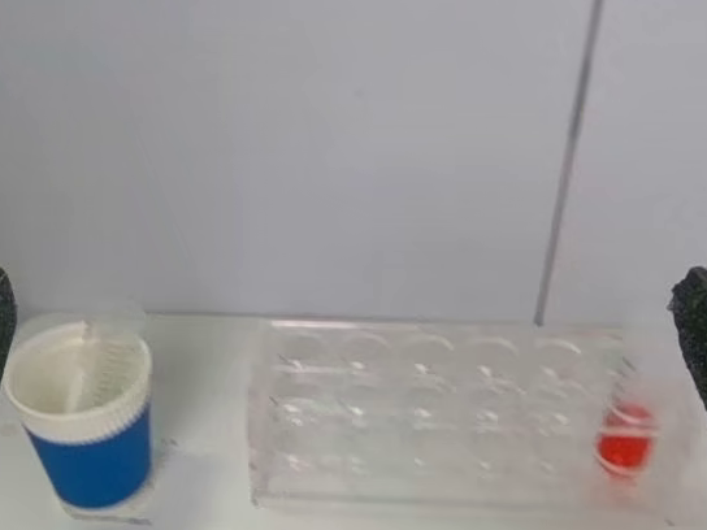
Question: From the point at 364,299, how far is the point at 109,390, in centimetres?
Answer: Estimated: 22.3 centimetres.

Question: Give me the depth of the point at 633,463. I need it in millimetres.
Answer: It's roughly 475 millimetres from the lens.

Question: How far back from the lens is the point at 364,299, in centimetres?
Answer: 61.9 centimetres.

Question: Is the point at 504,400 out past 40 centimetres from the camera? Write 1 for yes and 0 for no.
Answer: 1

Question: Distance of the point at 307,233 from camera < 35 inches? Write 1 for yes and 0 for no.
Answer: 1

